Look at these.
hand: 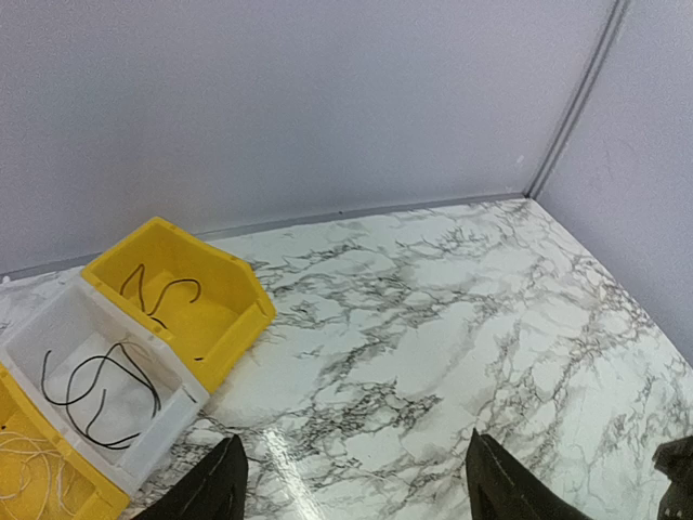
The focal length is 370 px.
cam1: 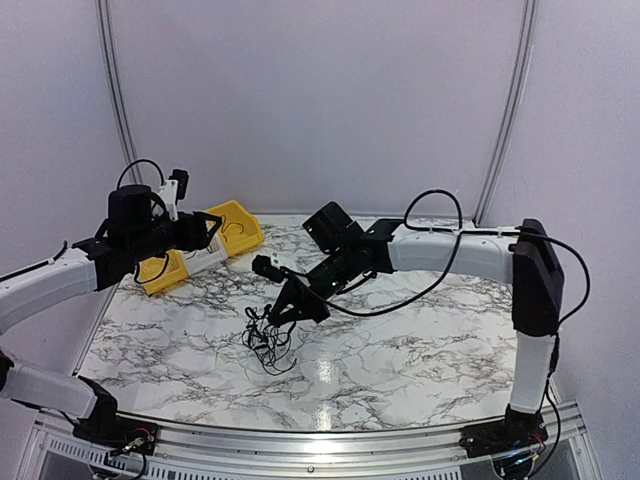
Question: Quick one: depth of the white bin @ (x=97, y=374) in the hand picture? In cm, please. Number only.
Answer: 30.5

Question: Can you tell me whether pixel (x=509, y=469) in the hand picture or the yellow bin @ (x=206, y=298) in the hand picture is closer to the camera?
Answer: pixel (x=509, y=469) in the hand picture

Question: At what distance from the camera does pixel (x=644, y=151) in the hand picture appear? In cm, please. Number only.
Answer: 58.0

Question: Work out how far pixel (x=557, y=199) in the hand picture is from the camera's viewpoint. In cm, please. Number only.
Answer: 80.9

